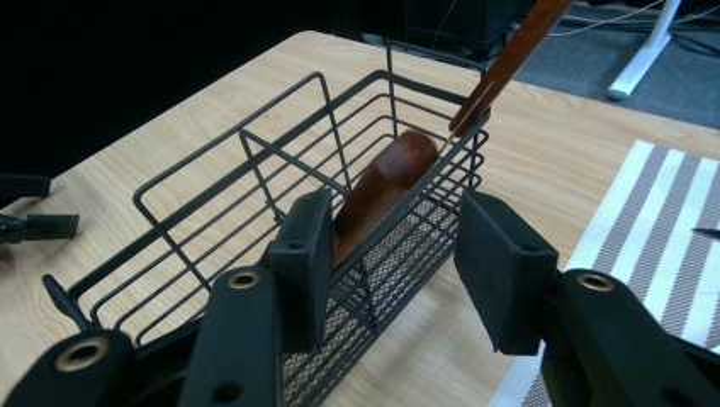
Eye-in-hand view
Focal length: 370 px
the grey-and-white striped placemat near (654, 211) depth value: 0.28 meters
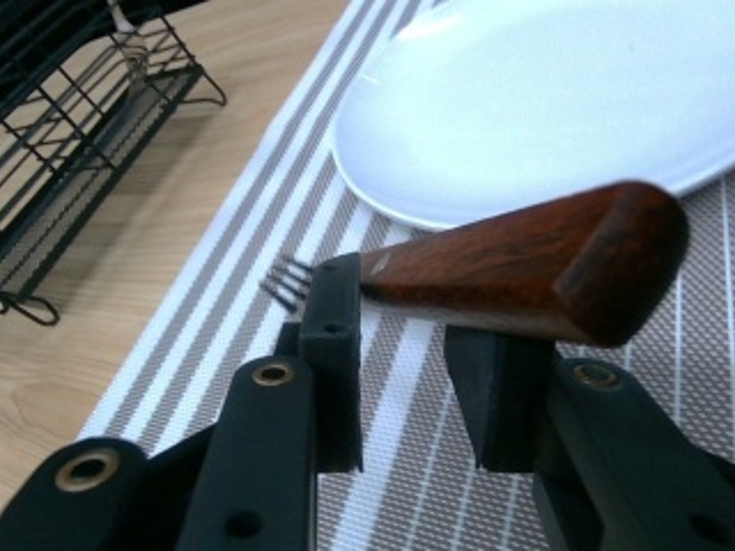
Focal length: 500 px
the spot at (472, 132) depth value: 0.24 meters
